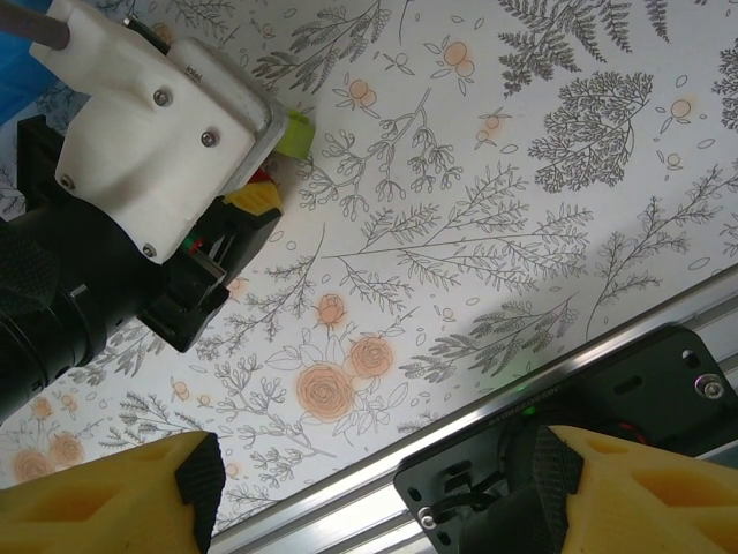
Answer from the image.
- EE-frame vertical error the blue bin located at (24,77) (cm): up: 6.7
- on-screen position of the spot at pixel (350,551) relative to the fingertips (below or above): below
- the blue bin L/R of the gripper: left
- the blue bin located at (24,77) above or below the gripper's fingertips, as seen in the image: above
